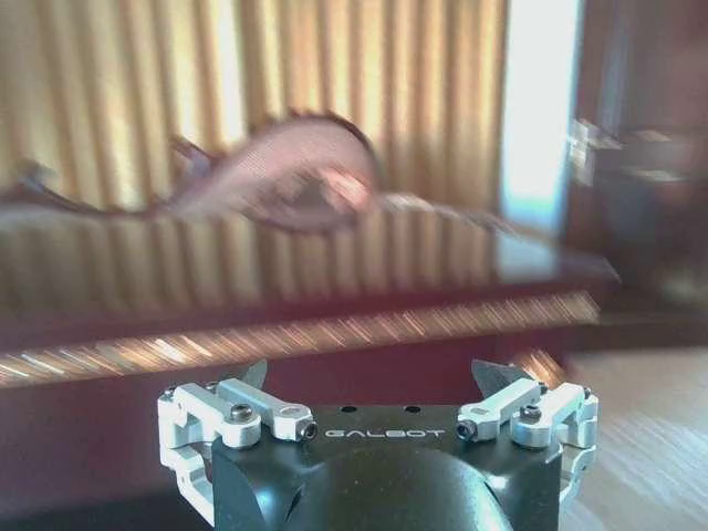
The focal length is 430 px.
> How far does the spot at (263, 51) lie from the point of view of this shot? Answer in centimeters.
approx. 223.8 centimeters
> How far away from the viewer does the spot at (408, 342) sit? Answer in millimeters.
approx. 342 millimeters
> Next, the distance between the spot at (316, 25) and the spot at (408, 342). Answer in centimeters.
approx. 235.7 centimeters
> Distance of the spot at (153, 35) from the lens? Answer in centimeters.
approx. 208.6 centimeters
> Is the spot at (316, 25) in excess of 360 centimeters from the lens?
nope
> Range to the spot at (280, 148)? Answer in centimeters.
approx. 179.1 centimeters
